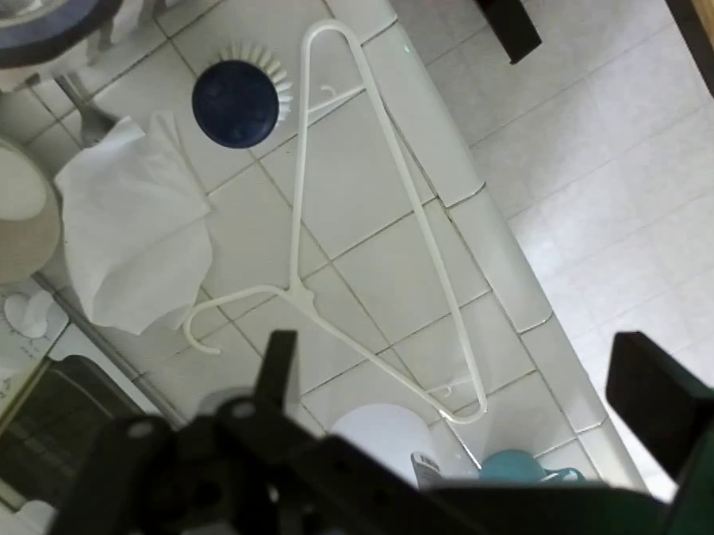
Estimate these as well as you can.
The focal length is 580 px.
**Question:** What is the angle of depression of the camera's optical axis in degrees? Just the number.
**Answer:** 65

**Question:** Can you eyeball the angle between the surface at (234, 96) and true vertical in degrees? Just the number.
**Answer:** 75

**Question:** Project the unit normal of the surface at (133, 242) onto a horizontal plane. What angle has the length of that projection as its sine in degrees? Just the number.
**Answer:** 36

